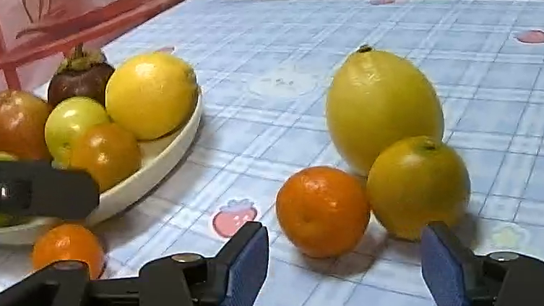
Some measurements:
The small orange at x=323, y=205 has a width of 3.9 cm.
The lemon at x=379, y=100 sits 24.4 cm from the camera.
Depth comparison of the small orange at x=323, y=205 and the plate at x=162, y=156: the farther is the plate.
